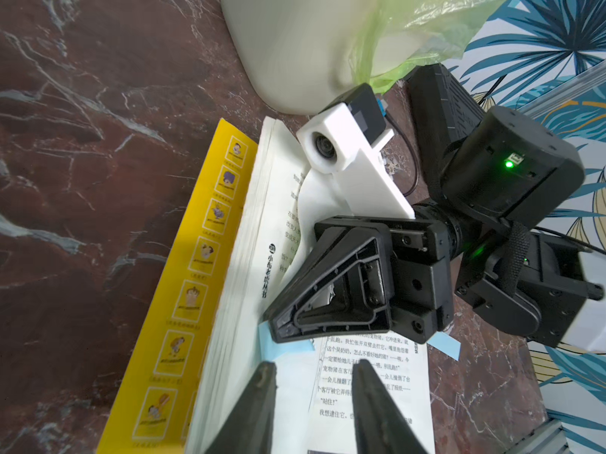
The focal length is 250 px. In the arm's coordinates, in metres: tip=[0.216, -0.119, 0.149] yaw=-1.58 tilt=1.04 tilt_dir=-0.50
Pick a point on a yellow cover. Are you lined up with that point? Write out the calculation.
Yellow cover: at (148, 423)
Where the gripper would land if lowered vertically: (247, 360)
Offset right in the image ≈ -0.035 m
Offset up in the image ≈ -0.027 m
Image right, in the arm's axes = (cos(yaw), sin(yaw)) = (cos(-1.58), sin(-1.58)) = (-0.009, -1.000)
Image up, in the arm's axes = (-sin(yaw), cos(yaw)) = (1.000, -0.009)
Move = offset right × image right + offset up × image up = -0.035 × (-0.009, -1.000) + (-0.027) × (1.000, -0.009) = (-0.027, 0.035) m
Goal = tip + move = (0.216, -0.119) + (-0.027, 0.035) = (0.189, -0.084) m
Length of the move = √((-0.027)² + 0.035²) = 0.044 m
Lined up (within 0.02 m)? 0.044 ≥ 0.02, so no
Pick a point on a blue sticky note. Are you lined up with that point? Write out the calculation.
Blue sticky note: at (446, 347)
Where the gripper would land if lowered vertically: (247, 360)
Offset right in the image ≈ 0.372 m
Offset up in the image ≈ -0.003 m
Image right, in the arm's axes = (cos(yaw), sin(yaw)) = (cos(-1.58), sin(-1.58)) = (-0.009, -1.000)
Image up, in the arm's axes = (-sin(yaw), cos(yaw)) = (1.000, -0.009)
Move = offset right × image right + offset up × image up = 0.372 × (-0.009, -1.000) + (-0.003) × (1.000, -0.009) = (-0.006, -0.372) m
Goal = tip + move = (0.216, -0.119) + (-0.006, -0.372) = (0.210, -0.491) m
Length of the move = √((-0.006)² + (-0.372)²) = 0.372 m
Lined up (within 0.02 m)? 0.372 ≥ 0.02, so no
